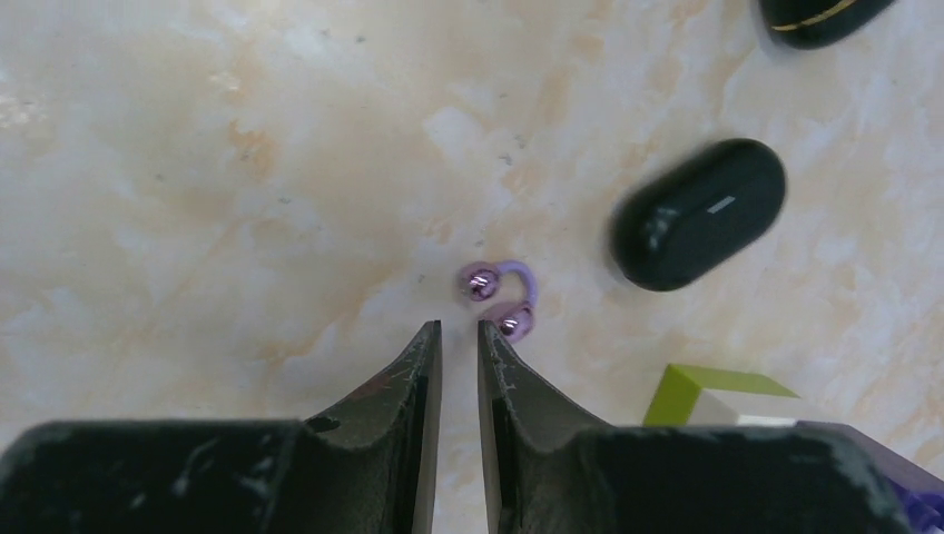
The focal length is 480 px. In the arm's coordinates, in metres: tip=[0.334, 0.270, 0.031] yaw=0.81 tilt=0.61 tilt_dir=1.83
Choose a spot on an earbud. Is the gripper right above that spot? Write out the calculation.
Earbud: pixel (480, 275)
Where the gripper would land: (444, 315)
Gap right in the image ≈ 0.012 m
Gap up in the image ≈ 0.014 m
Image right, in the arm's axes = (cos(yaw), sin(yaw)) = (cos(0.81), sin(0.81)) = (0.689, 0.724)
Image up, in the arm's axes = (-sin(yaw), cos(yaw)) = (-0.724, 0.689)
Move = gap right · image right + gap up · image up = 0.012 · (0.689, 0.724) + 0.014 · (-0.724, 0.689) = (-0.002, 0.018) m
New position = tip + move = (0.334, 0.270) + (-0.002, 0.018) = (0.332, 0.288) m
Length of the move = √((-0.002)² + 0.018²) = 0.018 m
Lined up (within 0.02 m)? 0.018 < 0.02, so yes
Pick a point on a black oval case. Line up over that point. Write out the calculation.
Black oval case: pixel (696, 216)
Where the gripper would land: (444, 315)
Gap right in the image ≈ 0.077 m
Gap up in the image ≈ 0.033 m
Image right, in the arm's axes = (cos(yaw), sin(yaw)) = (cos(0.81), sin(0.81)) = (0.689, 0.724)
Image up, in the arm's axes = (-sin(yaw), cos(yaw)) = (-0.724, 0.689)
Move = gap right · image right + gap up · image up = 0.077 · (0.689, 0.724) + 0.033 · (-0.724, 0.689) = (0.029, 0.078) m
New position = tip + move = (0.334, 0.270) + (0.029, 0.078) = (0.363, 0.348) m
Length of the move = √(0.029² + 0.078²) = 0.083 m
Lined up to begin with (within 0.02 m)? 0.083 ≥ 0.02, so no
